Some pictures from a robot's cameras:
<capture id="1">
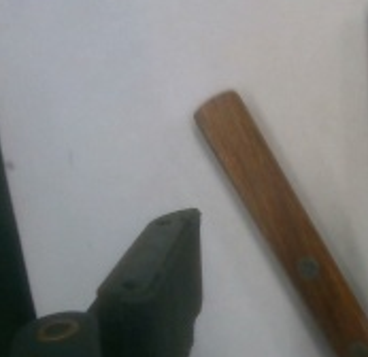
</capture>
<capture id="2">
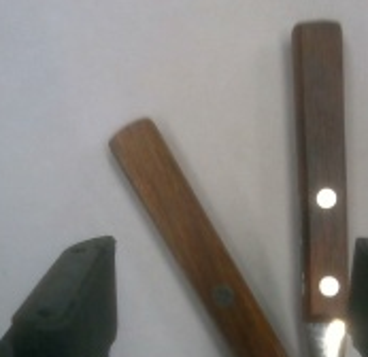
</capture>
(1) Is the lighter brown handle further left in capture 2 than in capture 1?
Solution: yes
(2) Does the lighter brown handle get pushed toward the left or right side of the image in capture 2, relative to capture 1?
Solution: left
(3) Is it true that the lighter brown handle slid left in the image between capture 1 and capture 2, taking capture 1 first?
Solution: yes
